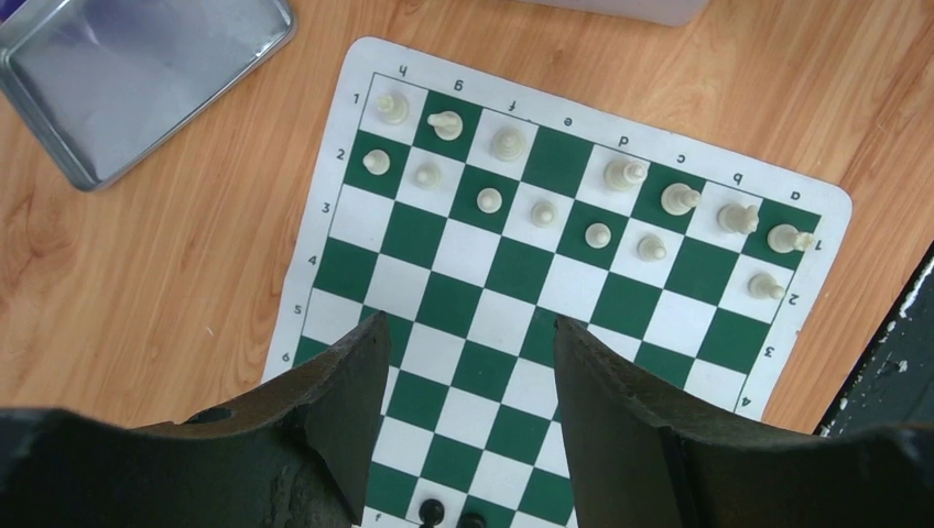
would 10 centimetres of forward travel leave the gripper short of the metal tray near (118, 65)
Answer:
Yes.
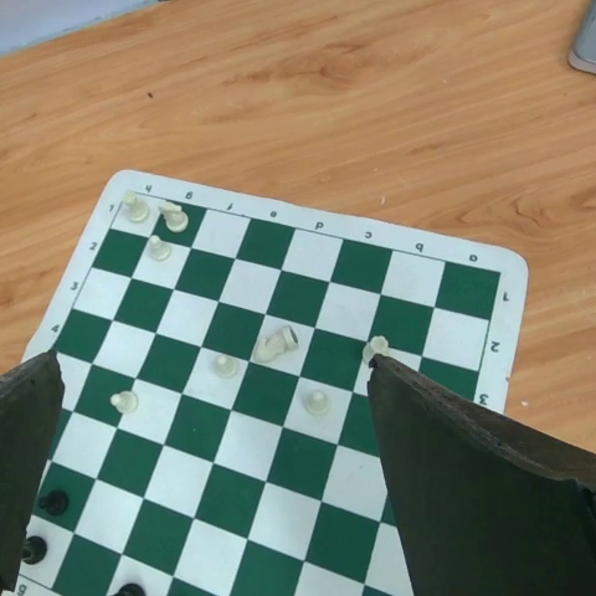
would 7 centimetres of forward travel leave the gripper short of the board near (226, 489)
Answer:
No.
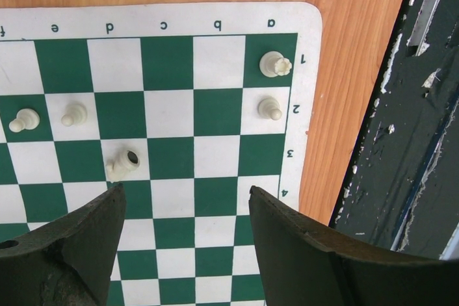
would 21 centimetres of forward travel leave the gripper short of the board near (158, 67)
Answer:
No.
